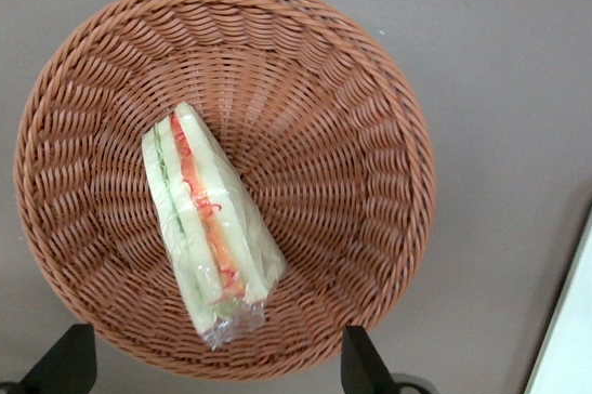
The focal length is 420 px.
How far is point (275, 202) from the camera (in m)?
0.333
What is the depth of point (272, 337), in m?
0.343
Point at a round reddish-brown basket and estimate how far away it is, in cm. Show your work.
Location: (311, 110)
Endpoints: (15, 178), (433, 178)
Size in pixels = 433 - 15 = 418 px
True size ~ 28.8 cm
Distance from the camera = focal length * true size / size in pixels = 420 * 28.8 / 418 = 28.9 cm
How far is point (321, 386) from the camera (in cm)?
39.7
